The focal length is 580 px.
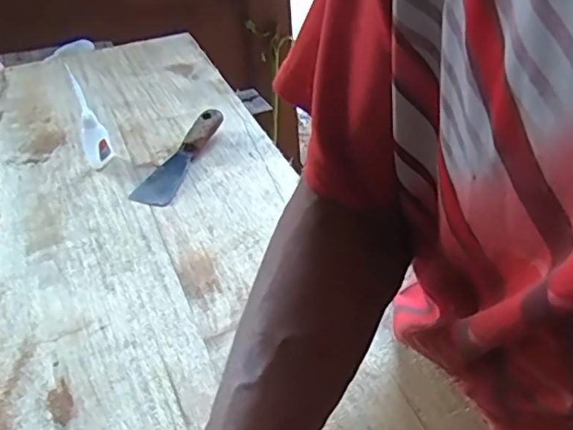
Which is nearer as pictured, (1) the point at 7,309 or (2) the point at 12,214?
(1) the point at 7,309

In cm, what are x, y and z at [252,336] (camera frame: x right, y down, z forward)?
(-1.9, 6.9, 32.9)

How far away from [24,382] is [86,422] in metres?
0.067

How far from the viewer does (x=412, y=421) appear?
0.397 meters

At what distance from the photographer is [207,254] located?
1.796 ft

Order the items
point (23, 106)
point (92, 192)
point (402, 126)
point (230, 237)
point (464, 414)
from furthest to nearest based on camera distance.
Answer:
point (23, 106)
point (92, 192)
point (230, 237)
point (464, 414)
point (402, 126)

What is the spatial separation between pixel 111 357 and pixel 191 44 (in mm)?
618

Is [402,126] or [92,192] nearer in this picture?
[402,126]

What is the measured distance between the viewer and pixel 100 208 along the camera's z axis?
2.020 ft

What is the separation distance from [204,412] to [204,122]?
0.385m

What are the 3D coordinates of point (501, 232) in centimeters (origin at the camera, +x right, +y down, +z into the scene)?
(9.6, 0.8, 25.7)

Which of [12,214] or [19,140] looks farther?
[19,140]

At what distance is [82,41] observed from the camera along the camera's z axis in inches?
40.20

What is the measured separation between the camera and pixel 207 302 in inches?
19.74

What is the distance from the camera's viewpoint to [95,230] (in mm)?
588

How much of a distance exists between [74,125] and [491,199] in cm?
62.9

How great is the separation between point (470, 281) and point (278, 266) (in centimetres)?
10.8

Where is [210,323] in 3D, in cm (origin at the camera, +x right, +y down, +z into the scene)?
(-6.3, 9.0, 48.3)

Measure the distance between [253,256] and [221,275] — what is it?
0.036 meters

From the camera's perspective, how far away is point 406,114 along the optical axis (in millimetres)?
293

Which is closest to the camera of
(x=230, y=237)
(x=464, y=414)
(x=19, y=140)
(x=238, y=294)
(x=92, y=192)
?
(x=464, y=414)

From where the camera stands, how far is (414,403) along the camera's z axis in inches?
16.10

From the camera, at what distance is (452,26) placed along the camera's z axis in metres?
0.239
